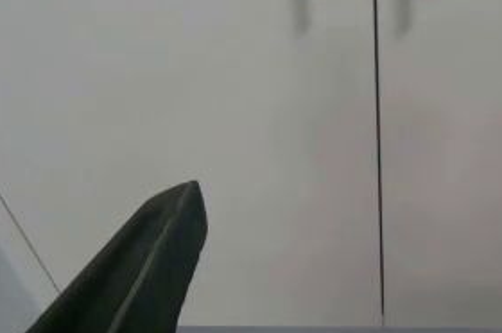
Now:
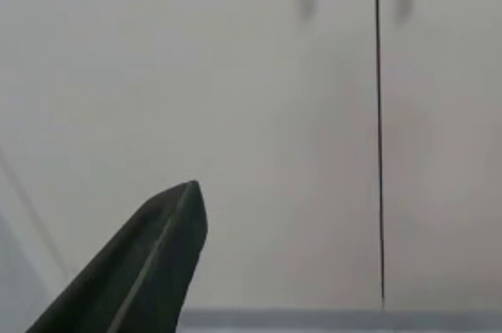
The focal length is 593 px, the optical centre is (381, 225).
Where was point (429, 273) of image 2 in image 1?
[430, 287]
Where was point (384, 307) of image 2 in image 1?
[384, 321]
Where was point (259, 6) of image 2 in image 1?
[252, 17]
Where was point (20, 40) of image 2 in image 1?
[3, 52]
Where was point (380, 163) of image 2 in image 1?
[380, 178]
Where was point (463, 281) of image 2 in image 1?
[465, 296]
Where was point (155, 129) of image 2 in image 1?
[145, 143]
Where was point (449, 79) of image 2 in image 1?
[451, 92]
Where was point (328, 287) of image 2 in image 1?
[327, 301]
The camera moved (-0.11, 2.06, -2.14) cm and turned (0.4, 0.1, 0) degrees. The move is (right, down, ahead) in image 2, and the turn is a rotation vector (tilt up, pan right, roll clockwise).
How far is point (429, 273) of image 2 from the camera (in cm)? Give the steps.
Match in image 1: (430, 287)
Lens distortion: small
Corrected for the turn = (430, 287) rotated by (-0.4, -0.1, 0) degrees = (429, 291)
Disparity in y = 291 - 273 = 18 px
Pixels from centre = 291 - 225 = 66 px
Depth = (focal length * move down - pixels from centre * move ahead) / disparity = (593 * 2.06 - 66 * (-2.14)) / 18 = (1221.58 - (-141.24)) / 18 = 1362.82 / 18 = 75.7 cm
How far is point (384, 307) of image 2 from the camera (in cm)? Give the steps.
Match in image 1: (384, 321)
Lens distortion: small
Corrected for the turn = (384, 321) rotated by (-0.4, -0.1, 0) degrees = (383, 325)
Disparity in y = 325 - 307 = 18 px
Pixels from centre = 325 - 225 = 100 px
Depth = (focal length * move down - pixels from centre * move ahead) / disparity = (593 * 2.06 - 100 * (-2.14)) / 18 = (1221.58 - (-214)) / 18 = 1435.58 / 18 = 79.8 cm
